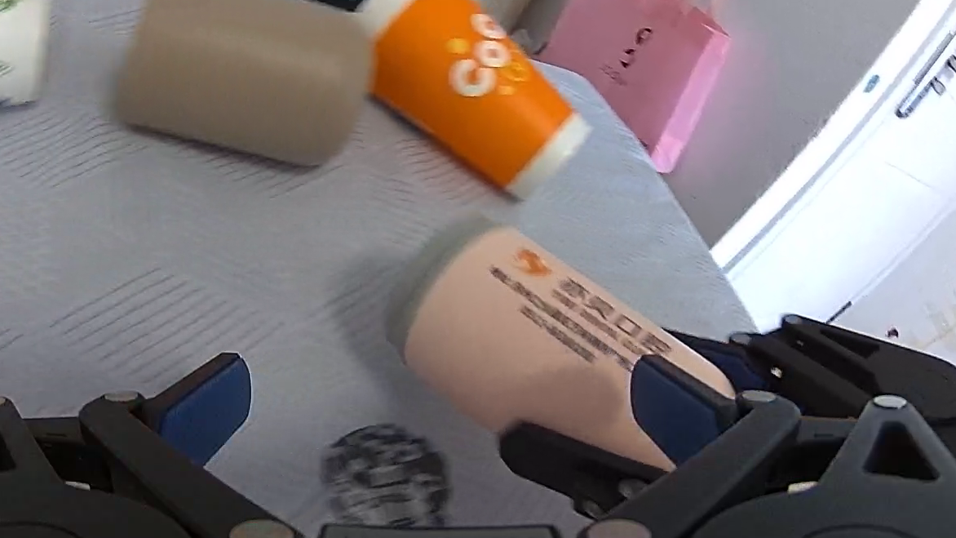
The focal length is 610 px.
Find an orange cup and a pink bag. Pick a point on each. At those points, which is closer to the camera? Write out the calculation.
Orange cup: pixel (449, 68), depth ~ 31.6 cm
Pink bag: pixel (652, 46), depth ~ 89.8 cm
Depths: 31.6 < 89.8
Closer: orange cup
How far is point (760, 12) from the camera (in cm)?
79.8
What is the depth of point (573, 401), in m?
0.173
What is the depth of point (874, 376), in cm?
15.9
